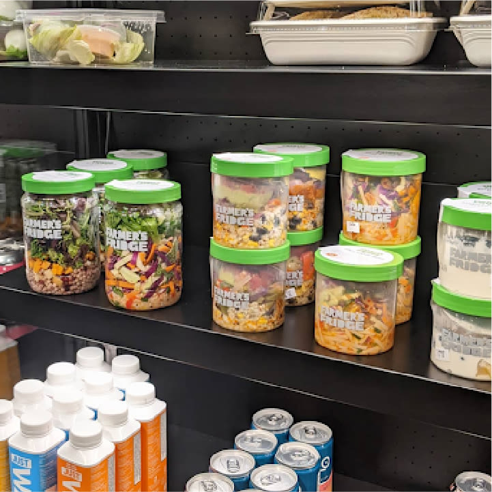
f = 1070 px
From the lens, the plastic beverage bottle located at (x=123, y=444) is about 4.6 ft away.
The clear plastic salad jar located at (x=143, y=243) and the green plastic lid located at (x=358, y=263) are 0.9 ft apart.
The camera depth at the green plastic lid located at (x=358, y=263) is 3.9 ft.
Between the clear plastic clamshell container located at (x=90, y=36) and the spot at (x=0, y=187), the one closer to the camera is the clear plastic clamshell container located at (x=90, y=36).
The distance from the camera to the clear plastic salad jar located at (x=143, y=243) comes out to 4.2 ft.
